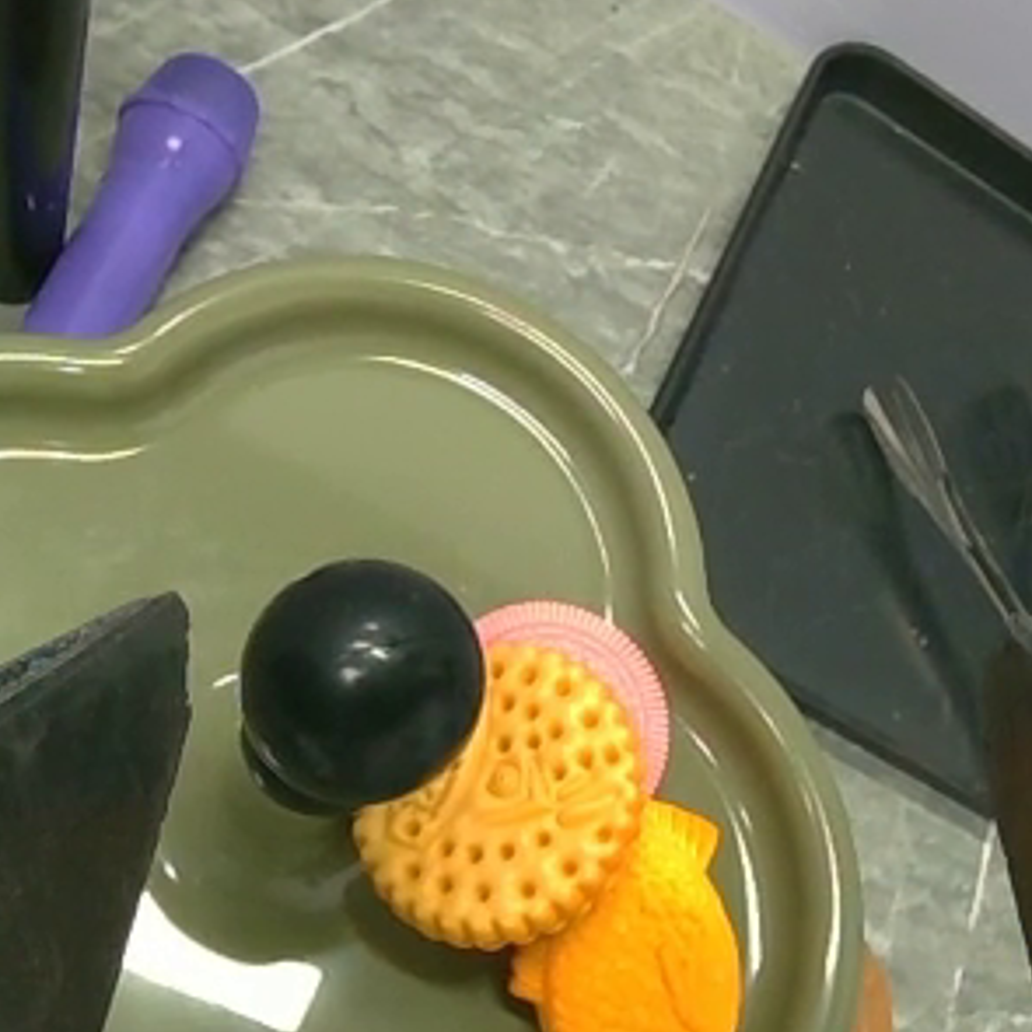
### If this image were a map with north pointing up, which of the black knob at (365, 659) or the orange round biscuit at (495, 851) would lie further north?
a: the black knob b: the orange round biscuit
a

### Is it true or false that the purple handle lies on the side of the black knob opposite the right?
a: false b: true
b

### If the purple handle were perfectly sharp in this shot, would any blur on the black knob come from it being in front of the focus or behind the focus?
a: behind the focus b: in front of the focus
b

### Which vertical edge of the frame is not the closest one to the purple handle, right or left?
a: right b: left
a

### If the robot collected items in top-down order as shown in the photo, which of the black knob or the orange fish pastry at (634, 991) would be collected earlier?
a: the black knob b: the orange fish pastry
a

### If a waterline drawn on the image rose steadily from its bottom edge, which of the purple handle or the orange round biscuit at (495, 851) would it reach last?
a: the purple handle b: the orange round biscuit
a

